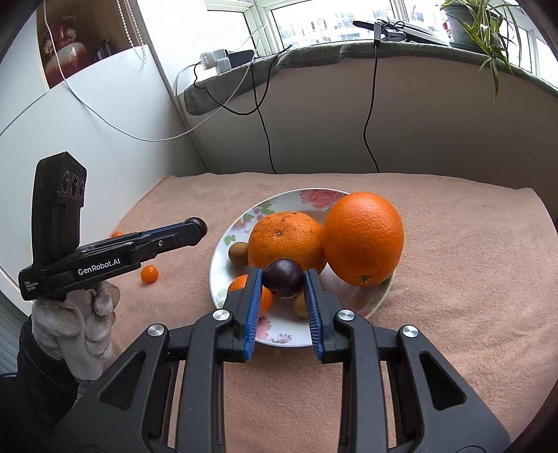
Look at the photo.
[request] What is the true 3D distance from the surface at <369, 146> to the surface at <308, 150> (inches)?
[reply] 5 inches.
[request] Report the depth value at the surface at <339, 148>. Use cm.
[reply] 42 centimetres.
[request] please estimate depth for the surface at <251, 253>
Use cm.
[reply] 18 centimetres.
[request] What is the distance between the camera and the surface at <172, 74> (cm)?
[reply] 45 centimetres.
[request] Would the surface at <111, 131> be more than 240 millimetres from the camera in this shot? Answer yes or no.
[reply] Yes.
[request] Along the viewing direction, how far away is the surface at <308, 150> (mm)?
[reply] 451 millimetres.
